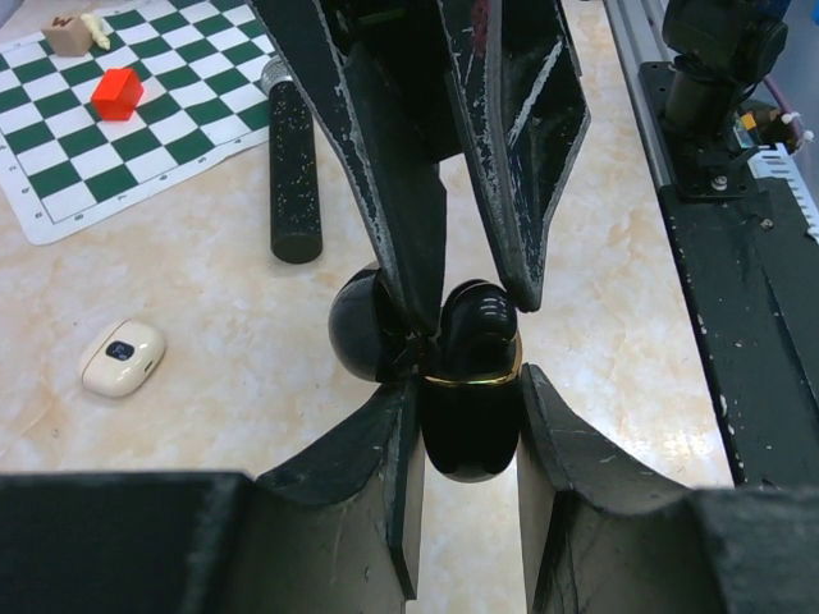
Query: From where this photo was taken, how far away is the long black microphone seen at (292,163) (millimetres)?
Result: 460 mm
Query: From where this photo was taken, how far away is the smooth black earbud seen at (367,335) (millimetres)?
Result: 118 mm
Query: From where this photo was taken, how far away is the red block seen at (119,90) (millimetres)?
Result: 527 mm
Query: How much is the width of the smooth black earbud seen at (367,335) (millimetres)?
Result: 15 mm
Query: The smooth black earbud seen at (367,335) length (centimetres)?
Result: 2.4 cm
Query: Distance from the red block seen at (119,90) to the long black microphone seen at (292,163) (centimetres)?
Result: 22.0 cm
